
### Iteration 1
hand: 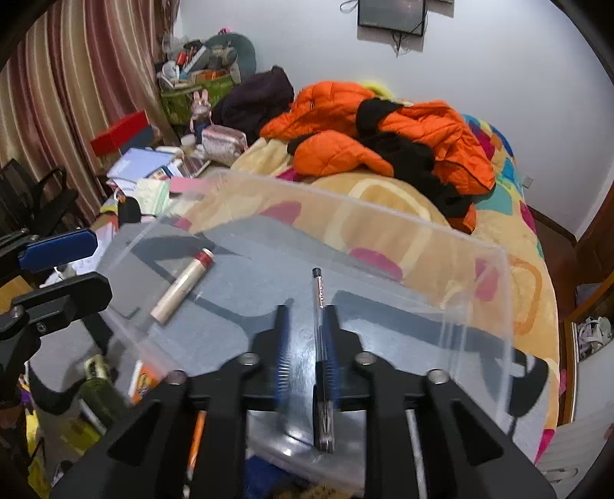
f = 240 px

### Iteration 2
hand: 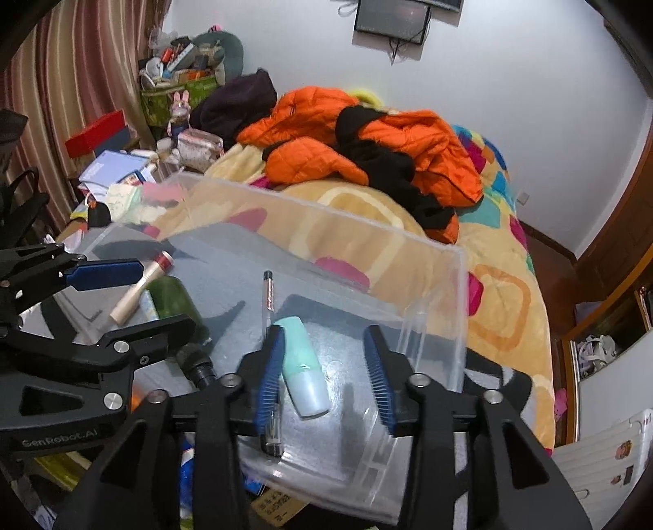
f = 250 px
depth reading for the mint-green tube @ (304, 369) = 152 mm.
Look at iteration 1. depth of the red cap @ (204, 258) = 212 mm.
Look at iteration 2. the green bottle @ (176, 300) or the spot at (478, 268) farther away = The spot at (478, 268).
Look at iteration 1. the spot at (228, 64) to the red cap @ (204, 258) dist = 1772 mm.
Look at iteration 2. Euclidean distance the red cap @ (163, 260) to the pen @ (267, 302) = 112 mm.
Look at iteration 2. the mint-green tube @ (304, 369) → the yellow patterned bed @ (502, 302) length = 443 mm.
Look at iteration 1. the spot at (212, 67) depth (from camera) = 1213 mm.
